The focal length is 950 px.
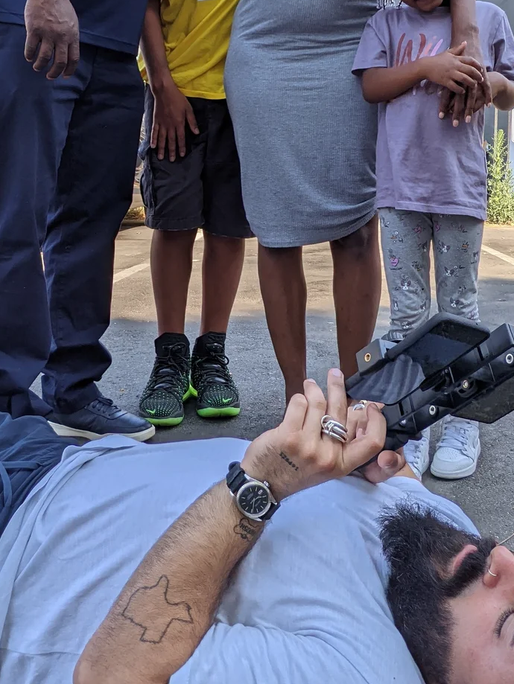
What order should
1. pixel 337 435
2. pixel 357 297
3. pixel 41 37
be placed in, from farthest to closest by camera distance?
pixel 357 297
pixel 41 37
pixel 337 435

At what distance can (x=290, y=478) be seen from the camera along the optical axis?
135 cm

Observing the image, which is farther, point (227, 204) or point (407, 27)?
point (227, 204)

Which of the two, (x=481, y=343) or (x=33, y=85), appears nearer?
(x=481, y=343)

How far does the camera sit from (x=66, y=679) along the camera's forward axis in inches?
57.9

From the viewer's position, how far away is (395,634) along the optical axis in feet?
4.42

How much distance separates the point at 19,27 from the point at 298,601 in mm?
1595

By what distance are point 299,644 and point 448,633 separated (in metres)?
0.21

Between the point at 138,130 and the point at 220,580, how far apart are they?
5.54 ft

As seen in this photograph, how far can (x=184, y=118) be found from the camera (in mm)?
2836

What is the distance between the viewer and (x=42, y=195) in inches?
94.3

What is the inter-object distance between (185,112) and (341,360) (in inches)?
34.9

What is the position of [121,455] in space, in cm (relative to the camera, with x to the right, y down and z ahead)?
(-23, 18, 165)

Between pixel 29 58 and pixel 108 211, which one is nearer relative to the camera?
pixel 29 58

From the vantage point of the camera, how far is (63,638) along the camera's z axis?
145 cm

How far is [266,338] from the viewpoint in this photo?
4.21 metres

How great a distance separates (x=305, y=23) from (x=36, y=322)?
1053 mm

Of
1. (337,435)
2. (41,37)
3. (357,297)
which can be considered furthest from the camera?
(357,297)

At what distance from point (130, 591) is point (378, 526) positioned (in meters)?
0.41

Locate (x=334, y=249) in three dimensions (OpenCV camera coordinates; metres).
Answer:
(0.22, -0.26, 2.63)

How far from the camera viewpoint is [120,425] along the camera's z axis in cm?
265

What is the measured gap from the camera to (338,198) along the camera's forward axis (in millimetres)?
2518

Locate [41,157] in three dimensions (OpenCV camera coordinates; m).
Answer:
(-0.55, -0.47, 2.37)
